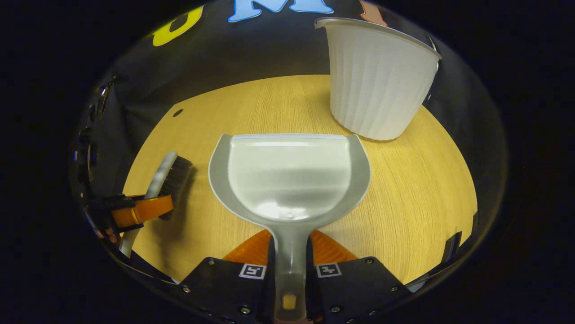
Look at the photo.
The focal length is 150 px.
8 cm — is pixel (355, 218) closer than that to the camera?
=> no
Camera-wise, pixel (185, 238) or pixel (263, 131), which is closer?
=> pixel (185, 238)
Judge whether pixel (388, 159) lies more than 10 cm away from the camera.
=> yes
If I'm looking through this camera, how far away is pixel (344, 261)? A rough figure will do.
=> ~7 cm
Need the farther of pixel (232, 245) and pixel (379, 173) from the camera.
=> pixel (379, 173)
